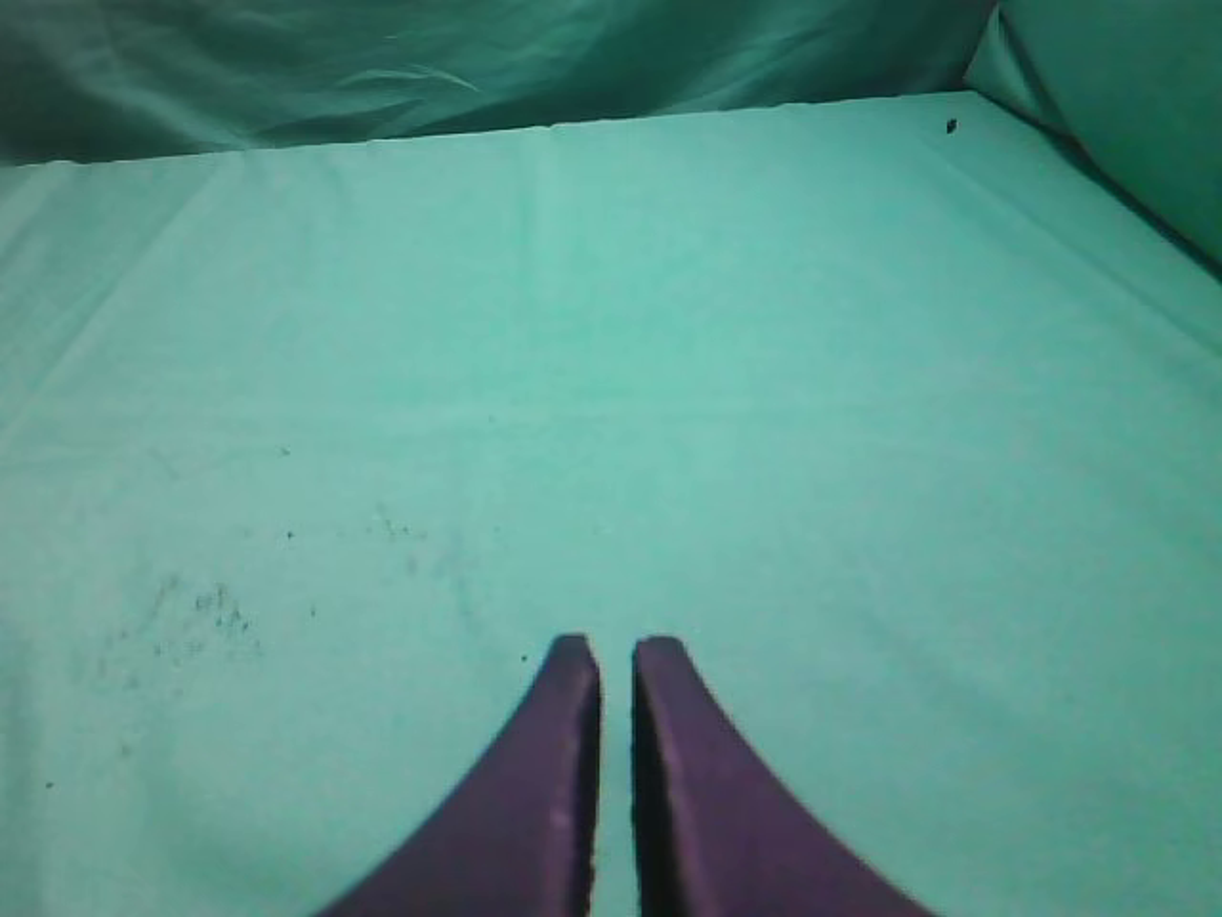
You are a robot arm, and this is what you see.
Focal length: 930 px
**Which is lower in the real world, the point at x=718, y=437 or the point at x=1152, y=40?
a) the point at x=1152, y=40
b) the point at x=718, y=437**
b

